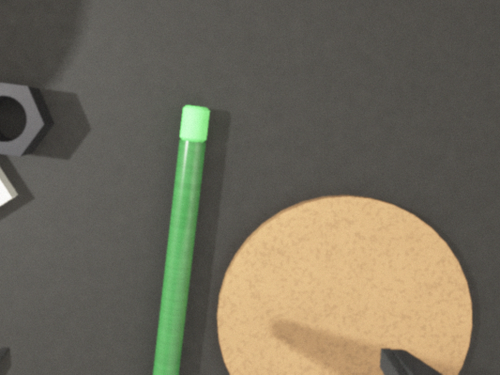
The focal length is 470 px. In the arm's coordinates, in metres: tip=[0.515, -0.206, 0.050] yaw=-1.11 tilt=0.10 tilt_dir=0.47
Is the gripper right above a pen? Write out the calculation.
Pen: pixel (181, 240)
Going straight down, the gripper lands at: (194, 266)
Offset right in the picture ≈ -0.005 m
Offset up in the picture ≈ 0.013 m
Picture right, in the arm's axes = (cos(yaw), sin(yaw)) = (cos(-1.11), sin(-1.11)) = (0.445, -0.896)
Picture up, in the arm's axes = (-sin(yaw), cos(yaw)) = (0.896, 0.445)
Move = offset right * picture right + offset up * picture up = -0.005 * (0.445, -0.896) + 0.013 * (0.896, 0.445) = (0.009, 0.010) m
Target = tip + move = (0.515, -0.206) + (0.009, 0.010) = (0.524, -0.196) m
Distance to move = sqrt(0.009^2 + 0.010^2) = 0.013 m
Lined up (within 0.02 m)? 0.013 < 0.02, so yes
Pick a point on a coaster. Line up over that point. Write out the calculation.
Coaster: pixel (342, 292)
Going straight down, the gripper lands at: (194, 266)
Offset right in the picture ≈ 0.058 m
Offset up in the picture ≈ -0.009 m
Picture right, in the arm's axes = (cos(yaw), sin(yaw)) = (cos(-1.11), sin(-1.11)) = (0.445, -0.896)
Picture up, in the arm's axes = (-sin(yaw), cos(yaw)) = (0.896, 0.445)
Move = offset right * picture right + offset up * picture up = 0.058 * (0.445, -0.896) + (-0.009) * (0.896, 0.445) = (0.018, -0.056) m
Target = tip + move = (0.515, -0.206) + (0.018, -0.056) = (0.533, -0.262) m
Distance to move = sqrt(0.018^2 + (-0.056)^2) = 0.059 m
Already lined up (within 0.02 m)? 0.059 >= 0.02, so no
